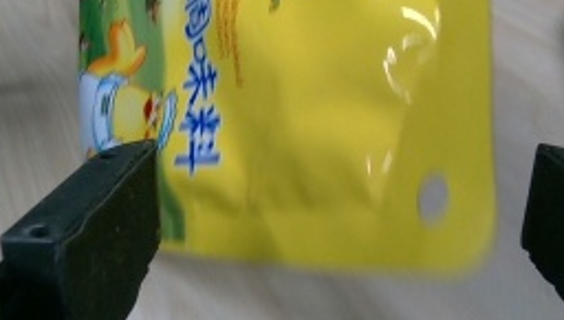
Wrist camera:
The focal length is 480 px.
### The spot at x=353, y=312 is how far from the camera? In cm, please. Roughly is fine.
18 centimeters, roughly.

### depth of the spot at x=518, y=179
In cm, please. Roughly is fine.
Approximately 20 centimeters.

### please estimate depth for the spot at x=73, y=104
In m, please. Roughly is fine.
I'd say 0.32 meters.

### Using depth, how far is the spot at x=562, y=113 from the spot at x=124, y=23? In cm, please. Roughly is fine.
approx 19 centimeters

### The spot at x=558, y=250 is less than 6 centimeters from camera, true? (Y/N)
N

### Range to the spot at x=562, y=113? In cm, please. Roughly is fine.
21 centimeters, roughly.

